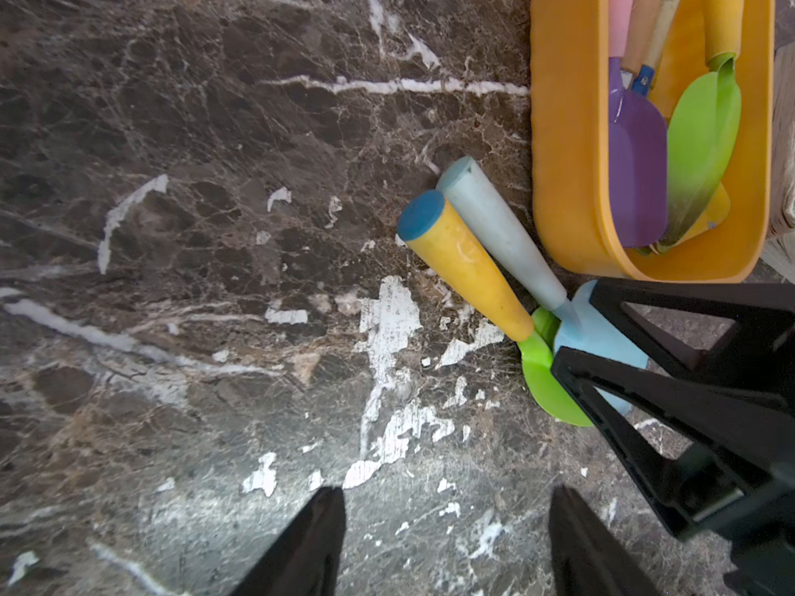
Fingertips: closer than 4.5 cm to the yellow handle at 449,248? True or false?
False

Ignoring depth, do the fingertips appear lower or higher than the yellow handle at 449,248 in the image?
Lower

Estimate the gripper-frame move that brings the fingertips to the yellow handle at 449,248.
0.1 cm right, 3.3 cm up, 8.8 cm forward

